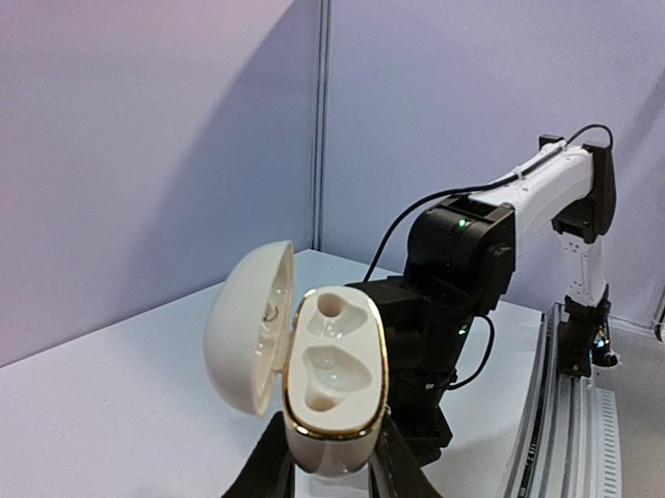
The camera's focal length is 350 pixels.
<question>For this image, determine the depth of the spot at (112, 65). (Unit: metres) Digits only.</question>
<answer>0.495</answer>
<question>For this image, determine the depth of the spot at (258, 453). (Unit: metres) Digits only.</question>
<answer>0.070</answer>
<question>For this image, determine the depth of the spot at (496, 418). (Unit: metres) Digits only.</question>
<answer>0.425</answer>
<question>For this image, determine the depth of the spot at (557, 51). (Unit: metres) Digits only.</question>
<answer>0.618</answer>
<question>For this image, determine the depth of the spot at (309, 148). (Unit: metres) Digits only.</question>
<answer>1.034</answer>
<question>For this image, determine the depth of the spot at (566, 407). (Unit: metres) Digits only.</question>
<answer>0.425</answer>
